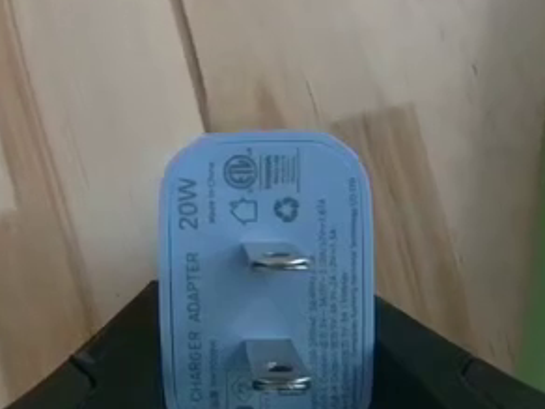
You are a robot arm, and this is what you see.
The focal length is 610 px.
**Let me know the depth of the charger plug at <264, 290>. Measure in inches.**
3.1

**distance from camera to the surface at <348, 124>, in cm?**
13.0

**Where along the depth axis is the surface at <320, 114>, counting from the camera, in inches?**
5.1

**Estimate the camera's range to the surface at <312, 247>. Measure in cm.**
7.9

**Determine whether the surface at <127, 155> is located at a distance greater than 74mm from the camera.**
yes

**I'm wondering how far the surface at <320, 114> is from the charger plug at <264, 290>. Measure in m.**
0.060

